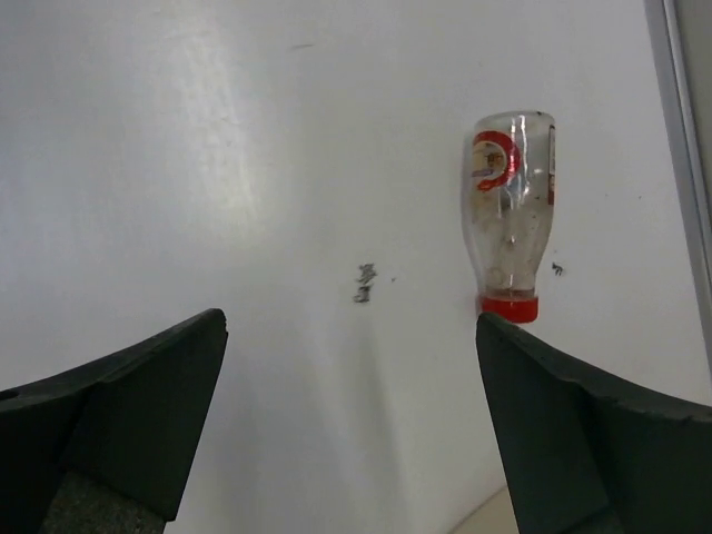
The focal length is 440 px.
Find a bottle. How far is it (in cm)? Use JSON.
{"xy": [507, 189], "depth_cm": 30.1}
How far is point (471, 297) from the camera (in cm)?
34.3
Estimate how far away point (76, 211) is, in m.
0.27
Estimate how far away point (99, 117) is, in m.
0.27
